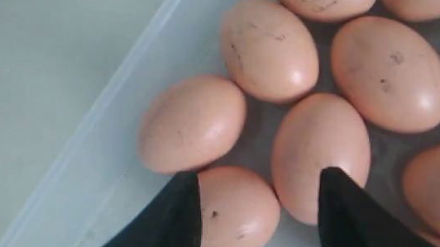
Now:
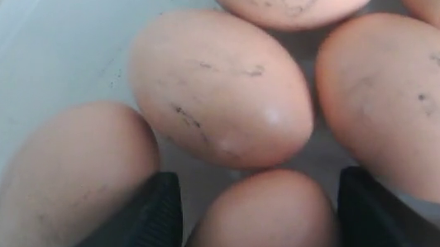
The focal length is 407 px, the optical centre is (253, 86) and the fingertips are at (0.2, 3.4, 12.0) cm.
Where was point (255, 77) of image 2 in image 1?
[277, 40]
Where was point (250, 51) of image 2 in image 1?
[281, 25]
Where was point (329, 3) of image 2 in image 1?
[340, 8]
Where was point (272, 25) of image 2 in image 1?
[304, 15]
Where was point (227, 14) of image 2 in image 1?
[279, 4]
